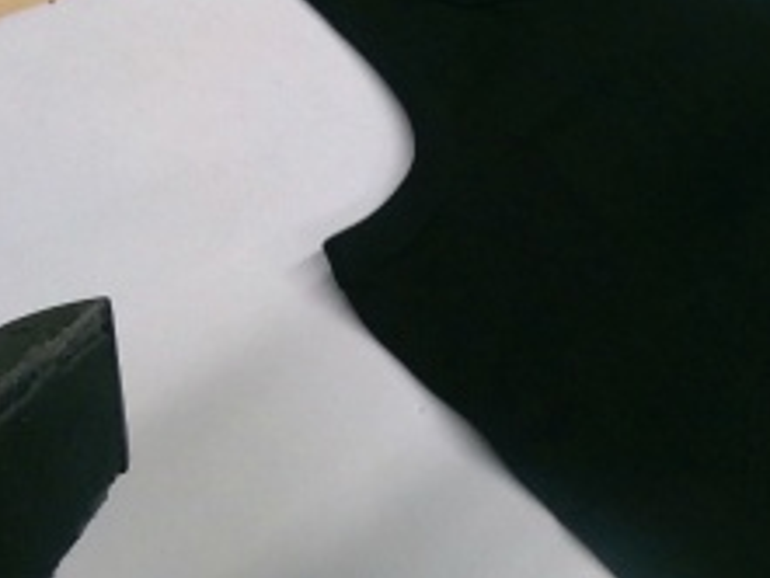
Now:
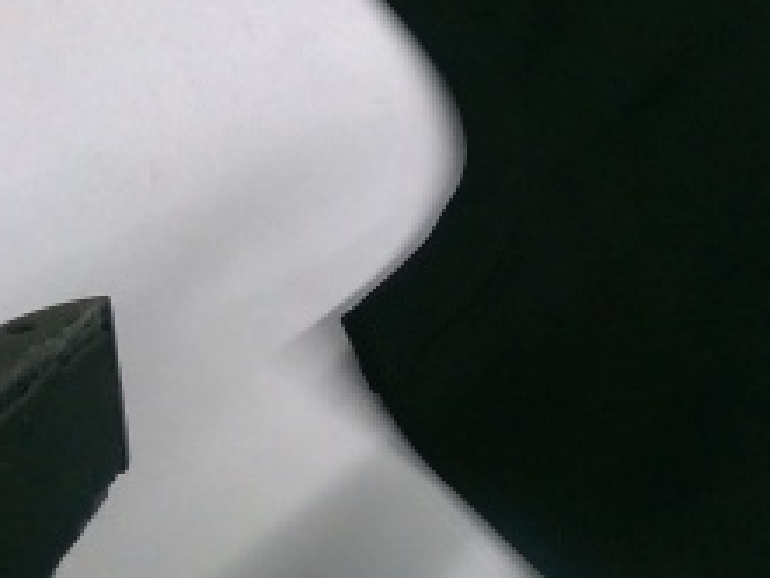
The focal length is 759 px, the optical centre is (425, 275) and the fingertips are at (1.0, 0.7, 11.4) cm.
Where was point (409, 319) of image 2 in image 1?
[367, 250]
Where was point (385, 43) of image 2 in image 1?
[369, 92]
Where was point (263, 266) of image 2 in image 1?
[277, 220]
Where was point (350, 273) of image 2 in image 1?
[331, 224]
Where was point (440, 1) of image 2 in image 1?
[409, 66]
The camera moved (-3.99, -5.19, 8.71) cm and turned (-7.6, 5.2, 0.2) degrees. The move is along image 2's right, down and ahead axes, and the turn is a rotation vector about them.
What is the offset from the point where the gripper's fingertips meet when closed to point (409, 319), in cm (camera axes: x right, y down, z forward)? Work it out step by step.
Same point in image 1: (367, 250)
Lens distortion: small
Without the rotation = (367, 250) rotated by (7.6, -5.2, -0.2) degrees = (295, 148)
Parallax in y = 148 - 319 = -171 px
Pixels from centre = 148 - 275 = -127 px
Depth = (focal length × move down - pixels from centre × move ahead) / parallax = (759 × (-5.19) - (-127) × 8.71) / (-171) = (-3939.21 - (-1106.17)) / (-171) = -2833.04 / (-171) = 16.6 cm
Right of the camera = (x - centre x) × depth / focal length = (409 - 425) × 16.6 / 759 = -0.3 cm
Down from the camera = (y - centre y) × depth / focal length = (319 - 275) × 16.6 / 759 = 1.0 cm
From the fingertips = (right, down, depth) - fingertips = (-0.3, 1.0, 16.6) - (1.0, 0.7, 11.4) = (-1.3, 0.3, 5.2) cm
Between the fingers? no
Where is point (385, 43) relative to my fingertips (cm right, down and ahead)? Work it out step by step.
Same point in image 1: (369, 92)
Lens distortion: small
Without the rotation = (369, 92) rotated by (7.6, -5.2, -0.2) degrees = (294, -21)
Parallax in x = 294 - 385 = -91 px
Pixels from centre = 294 - 425 = -131 px
Depth = (focal length × move right - pixels from centre × move ahead) / parallax = (759 × (-3.99) - (-131) × 8.71) / (-91) = (-3028.41 - (-1141.01)) / (-91) = -1887.4 / (-91) = 20.7 cm
Right of the camera = (x - centre x) × depth / focal length = (385 - 425) × 20.7 / 759 = -1.1 cm
Down from the camera = (y - centre y) × depth / focal length = (43 - 275) × 20.7 / 759 = -6.3 cm
From the fingertips = (right, down, depth) - fingertips = (-1.1, -6.3, 20.7) - (1.0, 0.7, 11.4) = (-2.1, -7.0, 9.3) cm
Between the fingers? no
